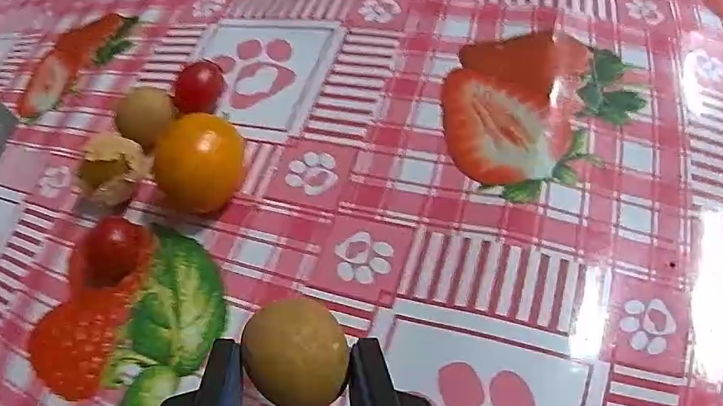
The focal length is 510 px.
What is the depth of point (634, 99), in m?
0.16
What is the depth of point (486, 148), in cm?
17.1
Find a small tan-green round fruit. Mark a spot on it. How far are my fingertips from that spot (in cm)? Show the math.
Where the fingertips would meet: pixel (296, 368), depth ≈ 12.9 cm
Small tan-green round fruit: pixel (296, 355), depth ≈ 10.9 cm
Forward = object depth - fingertip depth = 10.9 - 12.9 = -2.0 cm
Right of the fingertips ≈ 0.0 cm
Down from the fingertips ≈ -0.9 cm
Distance = sqrt(forward^2 + right^2 + down^2) = sqrt((-2.0)^2 + 0.0^2 + (-0.9)^2) = 2.2 cm
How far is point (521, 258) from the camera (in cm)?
14.9
